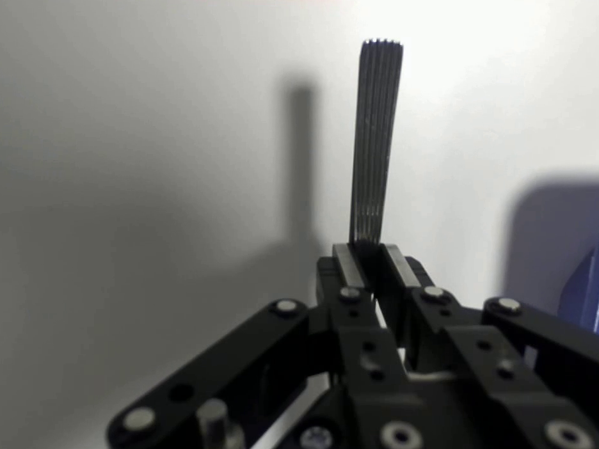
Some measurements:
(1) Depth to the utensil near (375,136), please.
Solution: 14.9 centimetres
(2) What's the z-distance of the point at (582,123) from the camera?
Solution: 20.3 centimetres
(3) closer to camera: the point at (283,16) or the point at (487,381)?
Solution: the point at (487,381)
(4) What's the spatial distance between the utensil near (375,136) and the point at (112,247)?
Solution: 12.8 centimetres
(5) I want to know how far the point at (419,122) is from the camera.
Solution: 19.6 centimetres
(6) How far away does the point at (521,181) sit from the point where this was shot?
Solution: 20.8 centimetres
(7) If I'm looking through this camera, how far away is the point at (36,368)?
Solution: 21.0 centimetres
